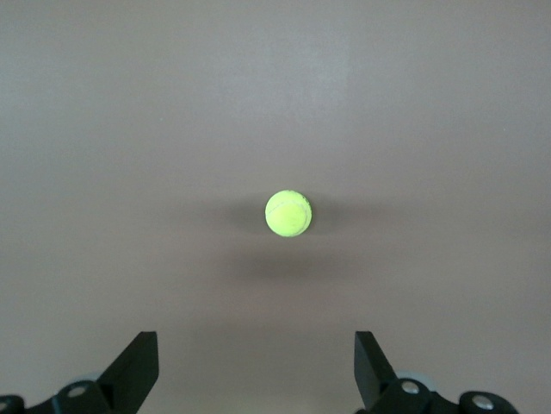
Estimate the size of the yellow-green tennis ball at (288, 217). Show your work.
Real size ~ 6.5 cm
Edges: (288, 190), (288, 236)
Size in pixels = 236 - 190 = 46 px
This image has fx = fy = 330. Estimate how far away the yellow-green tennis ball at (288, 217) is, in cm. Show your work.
Distance from the camera = focal length * real size / size in pixels = 330 * 6.5 / 46 = 46.6 cm
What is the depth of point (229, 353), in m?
0.567
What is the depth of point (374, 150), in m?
0.478
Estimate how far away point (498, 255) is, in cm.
50.0
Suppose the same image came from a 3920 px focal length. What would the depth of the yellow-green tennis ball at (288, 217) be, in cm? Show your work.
Distance from the camera = focal length * real size / size in pixels = 3920 * 6.5 / 46 = 553.9 cm
